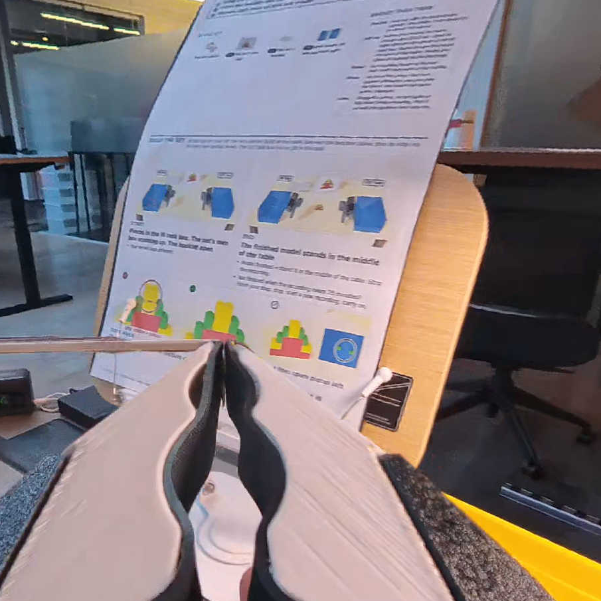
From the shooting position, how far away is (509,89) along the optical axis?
3.657m

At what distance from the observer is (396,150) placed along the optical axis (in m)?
0.412

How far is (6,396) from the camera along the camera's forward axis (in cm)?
72.9

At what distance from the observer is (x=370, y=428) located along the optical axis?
377mm

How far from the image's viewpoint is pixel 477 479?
1.853 meters

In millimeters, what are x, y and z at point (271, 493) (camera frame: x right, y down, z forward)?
(-6, 37, 96)

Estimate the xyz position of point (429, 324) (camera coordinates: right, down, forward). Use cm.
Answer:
(8.3, 2.2, 37.5)

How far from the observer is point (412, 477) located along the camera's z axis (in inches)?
3.54

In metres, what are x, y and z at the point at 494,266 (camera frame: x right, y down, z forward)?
(0.719, -0.086, 2.224)

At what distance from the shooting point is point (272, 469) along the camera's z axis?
0.093 m

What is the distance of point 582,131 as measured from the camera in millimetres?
3509

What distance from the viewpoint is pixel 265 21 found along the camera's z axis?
0.530m
